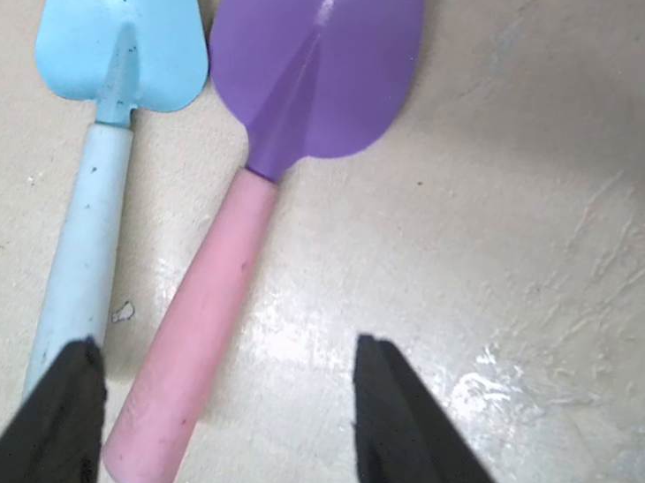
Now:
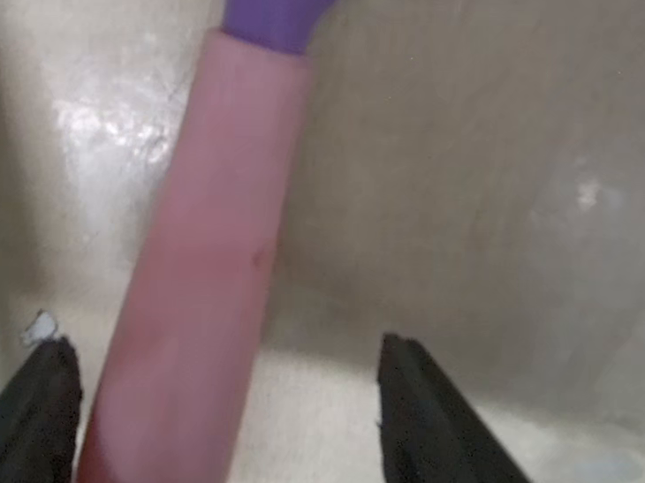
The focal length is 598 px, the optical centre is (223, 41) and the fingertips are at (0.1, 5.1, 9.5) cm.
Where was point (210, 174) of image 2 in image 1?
[229, 225]
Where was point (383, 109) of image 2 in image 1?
[310, 218]
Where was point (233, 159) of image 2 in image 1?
[240, 220]
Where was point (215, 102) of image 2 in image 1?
[236, 195]
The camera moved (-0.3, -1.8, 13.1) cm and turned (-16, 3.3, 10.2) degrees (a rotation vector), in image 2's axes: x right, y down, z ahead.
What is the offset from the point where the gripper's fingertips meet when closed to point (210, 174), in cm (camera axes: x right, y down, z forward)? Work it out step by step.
Match in image 1: (229, 225)
Lens distortion: small, but non-square pixels can throw off triangulation
Depth ≈ 8.7 cm
Right of the camera = (x - centre x) × depth / focal length = (210 - 223) × 8.7 / 598 = -0.2 cm
Down from the camera = (y - centre y) × depth / focal length = (174 - 41) × 8.7 / 598 = 1.9 cm
From the fingertips = (right, down, depth) - fingertips = (-0.2, 1.9, 8.7) - (0.1, 5.1, 9.5) = (-0.3, -3.2, -0.8) cm
If I closed now, would that point be between the fingertips? no
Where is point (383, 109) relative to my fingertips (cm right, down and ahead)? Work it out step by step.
Match in image 1: (310, 218)
Lens distortion: small
Without the rotation = (310, 218) rotated by (16, -3.3, -10.2) degrees = (286, 32)
Parallax in x = 286 - 383 = -97 px
Pixels from centre = 286 - 223 = 63 px
Depth = (focal length × move right - pixels from centre × move ahead) / parallax = (598 × (-0.3) - 63 × 13.1) / (-97) = (-179.4 - 825.3) / (-97) = -1004.7 / (-97) = 10.4 cm
Right of the camera = (x - centre x) × depth / focal length = (383 - 223) × 10.4 / 598 = 2.8 cm
Down from the camera = (y - centre y) × depth / focal length = (109 - 41) × 10.4 / 598 = 1.2 cm
From the fingertips = (right, down, depth) - fingertips = (2.8, 1.2, 10.4) - (0.1, 5.1, 9.5) = (2.7, -3.9, 0.9) cm
If I closed now, would that point be between the fingertips? no
